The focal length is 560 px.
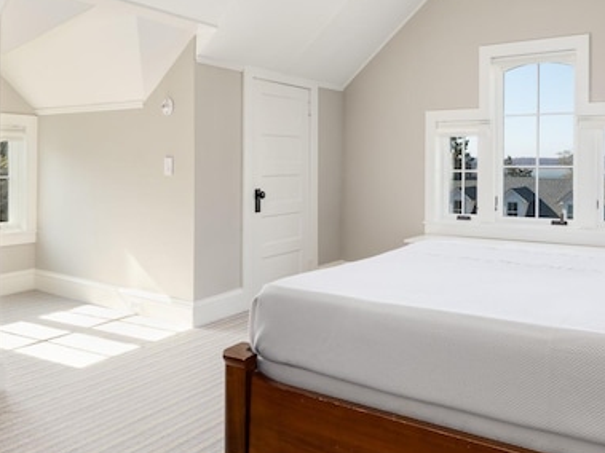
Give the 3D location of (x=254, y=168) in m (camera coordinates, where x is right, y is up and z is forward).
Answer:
(-0.38, 0.49, 4.68)

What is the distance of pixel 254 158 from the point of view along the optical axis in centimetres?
467

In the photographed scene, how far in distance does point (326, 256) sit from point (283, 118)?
4.63ft

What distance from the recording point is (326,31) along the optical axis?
4.55 metres

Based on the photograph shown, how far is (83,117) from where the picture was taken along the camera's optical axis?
5124 mm

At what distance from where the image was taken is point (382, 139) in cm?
522

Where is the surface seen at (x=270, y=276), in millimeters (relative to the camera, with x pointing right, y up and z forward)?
(-260, -432, 4950)

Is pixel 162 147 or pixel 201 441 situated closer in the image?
pixel 201 441

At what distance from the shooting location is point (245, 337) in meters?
4.05

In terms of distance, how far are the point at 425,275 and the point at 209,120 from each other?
2503 mm

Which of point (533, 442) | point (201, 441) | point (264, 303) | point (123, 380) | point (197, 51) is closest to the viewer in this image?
point (533, 442)

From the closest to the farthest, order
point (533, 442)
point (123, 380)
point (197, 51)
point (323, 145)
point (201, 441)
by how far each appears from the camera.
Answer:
point (533, 442) → point (201, 441) → point (123, 380) → point (197, 51) → point (323, 145)

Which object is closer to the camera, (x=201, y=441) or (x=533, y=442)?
(x=533, y=442)

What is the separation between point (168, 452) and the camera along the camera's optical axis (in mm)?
2544

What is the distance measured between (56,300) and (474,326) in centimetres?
455

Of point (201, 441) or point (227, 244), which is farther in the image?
point (227, 244)

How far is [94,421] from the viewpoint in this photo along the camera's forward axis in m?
2.88

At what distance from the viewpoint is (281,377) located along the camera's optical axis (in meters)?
2.08

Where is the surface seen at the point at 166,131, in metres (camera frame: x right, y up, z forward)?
(-1.02, 0.73, 4.42)

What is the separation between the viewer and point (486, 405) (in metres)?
1.57

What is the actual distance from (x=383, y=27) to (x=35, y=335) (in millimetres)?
3696

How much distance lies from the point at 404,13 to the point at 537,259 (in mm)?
3024

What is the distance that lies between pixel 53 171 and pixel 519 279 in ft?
14.9
